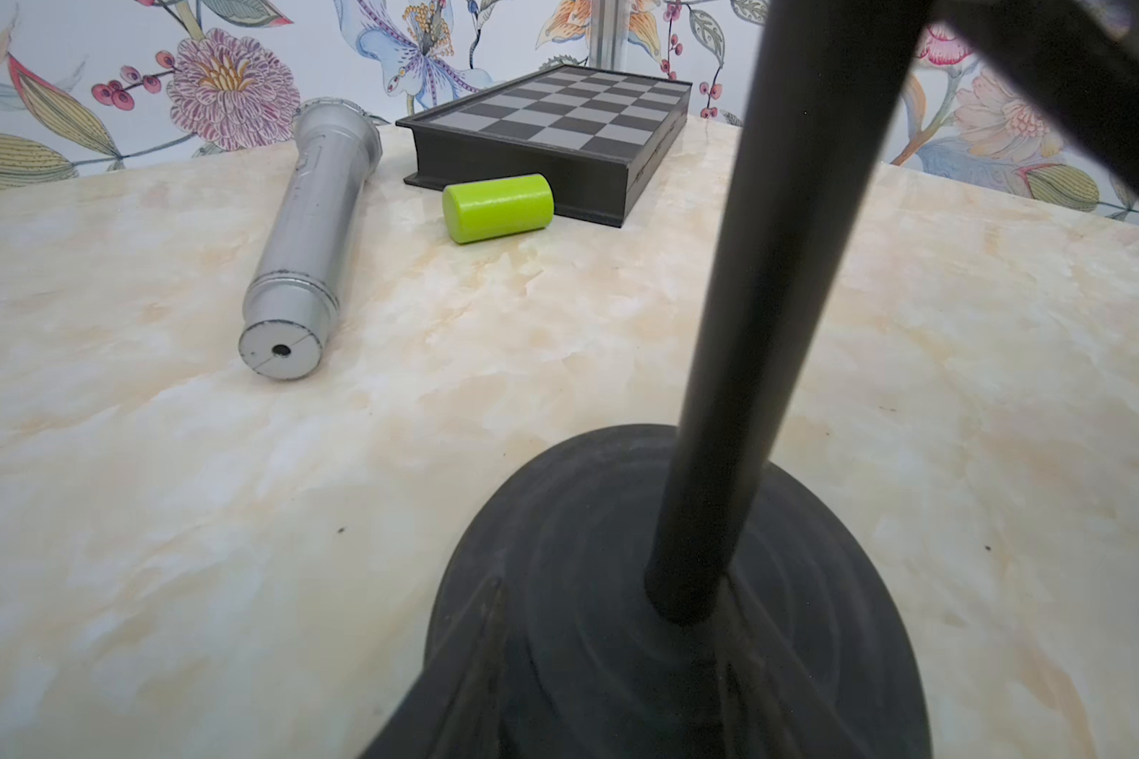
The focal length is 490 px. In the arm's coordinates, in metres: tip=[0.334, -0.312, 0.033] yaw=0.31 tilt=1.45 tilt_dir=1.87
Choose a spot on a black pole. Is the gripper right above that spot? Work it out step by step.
Black pole: pixel (845, 24)
Where the gripper would land: (615, 605)
Gap right in the picture ≈ 0.011 m
Gap up in the picture ≈ -0.005 m, after correcting for the viewing angle (in raw pixels, the point is above the landing spot)
Picture right, in the arm's axes = (cos(yaw), sin(yaw)) = (cos(0.31), sin(0.31)) = (0.952, 0.305)
Picture up, in the arm's axes = (-sin(yaw), cos(yaw)) = (-0.305, 0.952)
Move = gap right × picture right + gap up × picture up = 0.011 × (0.952, 0.305) + (-0.005) × (-0.305, 0.952) = (0.012, -0.001) m
New position = tip + move = (0.334, -0.312) + (0.012, -0.001) = (0.346, -0.313) m
Length of the move = √(0.012² + (-0.001)²) = 0.012 m
Lined up (within 0.02 m)? 0.012 < 0.02, so yes
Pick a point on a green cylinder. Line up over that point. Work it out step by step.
Green cylinder: pixel (498, 207)
Where the gripper would land: (615, 605)
Gap right in the picture ≈ -0.063 m
Gap up in the picture ≈ 0.209 m
Picture right, in the arm's axes = (cos(yaw), sin(yaw)) = (cos(0.31), sin(0.31)) = (0.952, 0.305)
Picture up, in the arm's axes = (-sin(yaw), cos(yaw)) = (-0.305, 0.952)
Move = gap right × picture right + gap up × picture up = -0.063 × (0.952, 0.305) + 0.209 × (-0.305, 0.952) = (-0.124, 0.180) m
New position = tip + move = (0.334, -0.312) + (-0.124, 0.180) = (0.210, -0.132) m
Length of the move = √((-0.124)² + 0.180²) = 0.219 m
Lined up before moving (within 0.02 m)? 0.219 ≥ 0.02, so no
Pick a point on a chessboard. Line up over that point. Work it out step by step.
Chessboard: pixel (585, 126)
Where the gripper would land: (615, 605)
Gap right in the picture ≈ -0.022 m
Gap up in the picture ≈ 0.325 m
Picture right, in the arm's axes = (cos(yaw), sin(yaw)) = (cos(0.31), sin(0.31)) = (0.952, 0.305)
Picture up, in the arm's axes = (-sin(yaw), cos(yaw)) = (-0.305, 0.952)
Move = gap right × picture right + gap up × picture up = -0.022 × (0.952, 0.305) + 0.325 × (-0.305, 0.952) = (-0.120, 0.303) m
New position = tip + move = (0.334, -0.312) + (-0.120, 0.303) = (0.214, -0.009) m
Length of the move = √((-0.120)² + 0.303²) = 0.326 m
Lined up before moving (within 0.02 m)? 0.326 ≥ 0.02, so no
